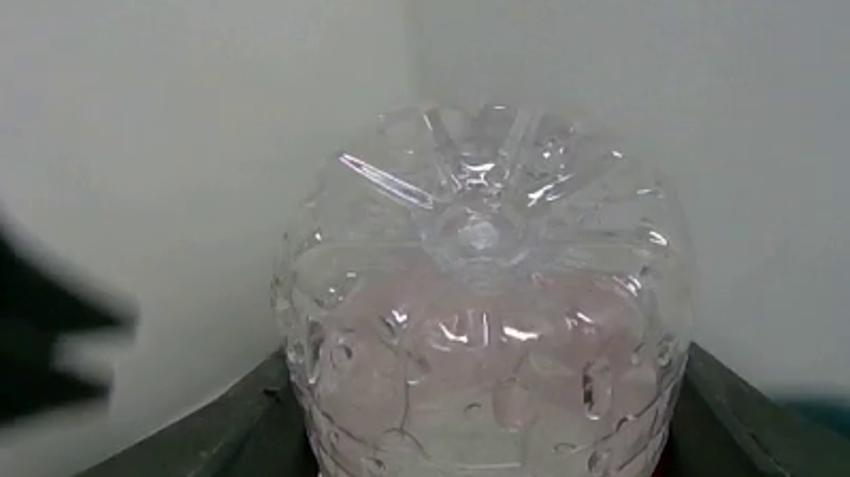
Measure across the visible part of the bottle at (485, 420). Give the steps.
Physical size: about 5.2 cm
Edge pixels: (305, 420), (669, 420)
Apparent size = 669 - 305 = 364 px
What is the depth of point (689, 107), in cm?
68.3
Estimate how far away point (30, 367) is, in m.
0.37
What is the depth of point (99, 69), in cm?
74.7
